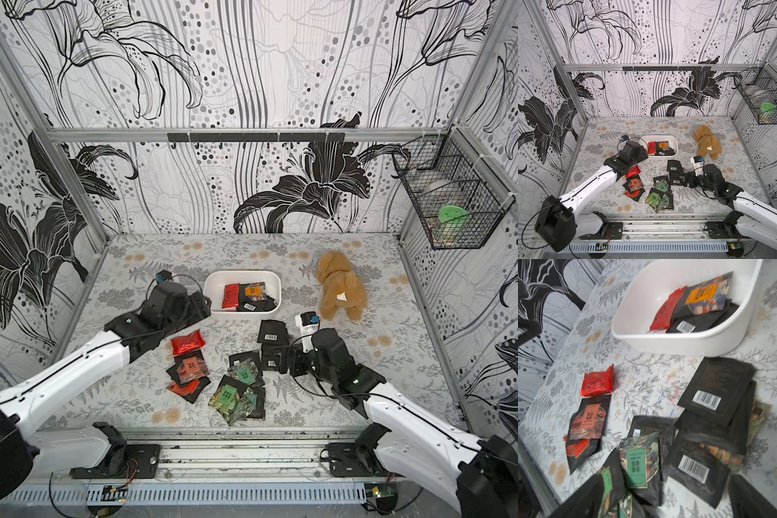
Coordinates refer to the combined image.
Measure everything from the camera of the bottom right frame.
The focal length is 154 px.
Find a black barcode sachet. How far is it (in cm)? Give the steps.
Location: (695, 466)
Endpoints: (680, 461), (707, 476)
Span in the image = √((707 - 680)² + (476 - 461)²) = 31 px
Real span ≈ 3.5 cm
Distance from the camera = focal length × real span / span in the image = 154 × 3.5 / 31 = 17.4 cm
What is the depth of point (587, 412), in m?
0.326
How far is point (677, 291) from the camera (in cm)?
31.4
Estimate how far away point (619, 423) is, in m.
0.291
